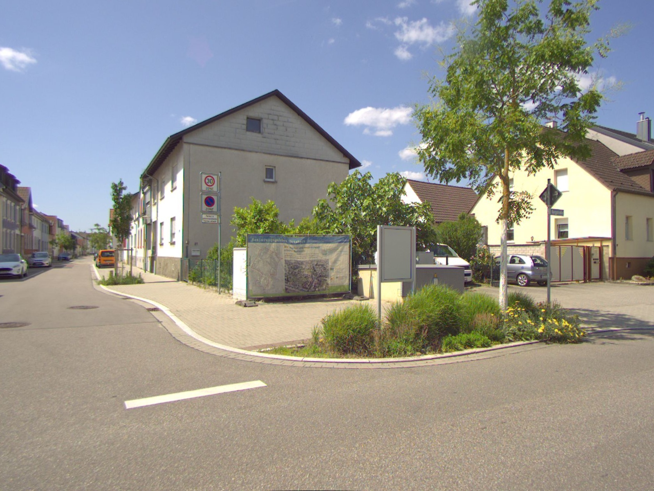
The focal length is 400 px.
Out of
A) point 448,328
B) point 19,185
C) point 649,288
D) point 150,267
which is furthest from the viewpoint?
point 19,185

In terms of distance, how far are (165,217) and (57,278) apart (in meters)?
6.66

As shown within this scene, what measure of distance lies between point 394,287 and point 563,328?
16.2ft

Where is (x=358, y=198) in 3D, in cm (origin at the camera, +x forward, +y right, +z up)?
(1490, 114, 166)

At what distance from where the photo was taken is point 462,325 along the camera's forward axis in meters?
7.88

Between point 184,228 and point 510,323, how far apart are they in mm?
16854

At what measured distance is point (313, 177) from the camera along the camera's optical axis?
2450 cm

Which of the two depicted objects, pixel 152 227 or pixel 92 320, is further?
pixel 152 227

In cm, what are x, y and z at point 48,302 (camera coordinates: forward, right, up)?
(1154, -816, -160)

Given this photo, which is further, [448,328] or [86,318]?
[86,318]

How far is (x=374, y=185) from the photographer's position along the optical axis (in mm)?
15434

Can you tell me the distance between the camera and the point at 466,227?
63.5 feet

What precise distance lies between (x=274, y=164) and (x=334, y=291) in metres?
12.2

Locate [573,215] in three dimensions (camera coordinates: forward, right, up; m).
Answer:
(25.13, 15.07, 1.78)

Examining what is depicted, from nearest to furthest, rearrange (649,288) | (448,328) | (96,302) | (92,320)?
1. (448,328)
2. (92,320)
3. (96,302)
4. (649,288)

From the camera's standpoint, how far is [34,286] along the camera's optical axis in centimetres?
1668

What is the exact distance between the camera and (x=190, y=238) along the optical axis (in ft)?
68.3

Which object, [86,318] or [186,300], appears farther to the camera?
[186,300]

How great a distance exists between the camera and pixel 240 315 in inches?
377

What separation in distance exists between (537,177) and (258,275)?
2283cm

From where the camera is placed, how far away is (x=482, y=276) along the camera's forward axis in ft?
62.1

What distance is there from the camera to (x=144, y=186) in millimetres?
32160

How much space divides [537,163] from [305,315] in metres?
6.81
